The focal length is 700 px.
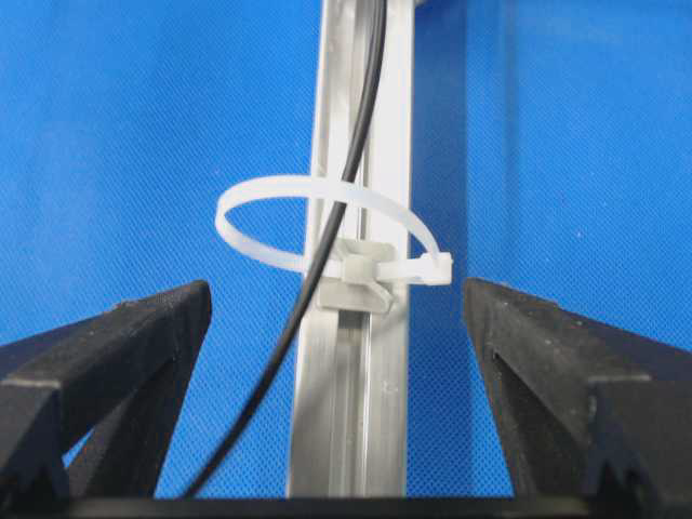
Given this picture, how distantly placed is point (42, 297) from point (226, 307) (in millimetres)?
56

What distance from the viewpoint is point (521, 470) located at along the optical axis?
0.121 meters

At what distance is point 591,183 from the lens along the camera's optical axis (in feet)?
0.779

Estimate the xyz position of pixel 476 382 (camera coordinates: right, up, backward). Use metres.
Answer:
(0.040, -0.034, -0.210)

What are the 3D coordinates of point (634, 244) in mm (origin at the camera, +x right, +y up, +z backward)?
(96, 8, -229)

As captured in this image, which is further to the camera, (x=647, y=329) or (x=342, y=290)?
(x=647, y=329)

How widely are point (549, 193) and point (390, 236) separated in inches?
2.87

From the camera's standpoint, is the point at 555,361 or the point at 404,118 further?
the point at 404,118

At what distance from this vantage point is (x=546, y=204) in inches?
9.20

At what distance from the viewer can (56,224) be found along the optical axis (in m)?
0.224

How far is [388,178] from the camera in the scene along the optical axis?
204 millimetres

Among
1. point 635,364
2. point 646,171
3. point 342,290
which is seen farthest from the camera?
point 646,171

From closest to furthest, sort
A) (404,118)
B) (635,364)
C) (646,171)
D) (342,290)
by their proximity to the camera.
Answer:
1. (635,364)
2. (342,290)
3. (404,118)
4. (646,171)

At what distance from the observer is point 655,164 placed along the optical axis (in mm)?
241

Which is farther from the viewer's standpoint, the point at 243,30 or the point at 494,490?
the point at 243,30

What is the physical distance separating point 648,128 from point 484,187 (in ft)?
0.212

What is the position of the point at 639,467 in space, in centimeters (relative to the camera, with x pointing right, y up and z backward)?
(3.3, -2.2, -7.8)

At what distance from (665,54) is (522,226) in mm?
93

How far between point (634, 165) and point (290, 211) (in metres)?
0.119

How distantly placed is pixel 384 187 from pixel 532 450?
0.330ft

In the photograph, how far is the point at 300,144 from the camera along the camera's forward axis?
238mm

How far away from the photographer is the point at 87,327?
0.383ft

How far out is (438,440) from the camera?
0.203m
